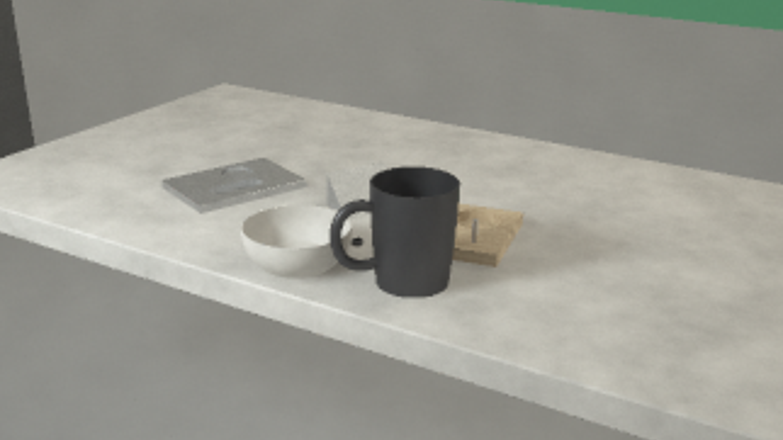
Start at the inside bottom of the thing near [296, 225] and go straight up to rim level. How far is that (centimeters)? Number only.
3

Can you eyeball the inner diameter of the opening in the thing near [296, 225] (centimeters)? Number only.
10

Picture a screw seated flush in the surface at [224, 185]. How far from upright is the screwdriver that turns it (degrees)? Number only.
5

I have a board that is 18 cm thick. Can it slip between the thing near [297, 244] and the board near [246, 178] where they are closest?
No

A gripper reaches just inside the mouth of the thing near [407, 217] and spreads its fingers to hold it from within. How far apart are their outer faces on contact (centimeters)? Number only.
7

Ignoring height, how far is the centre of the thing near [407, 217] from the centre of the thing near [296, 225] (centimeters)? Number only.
11

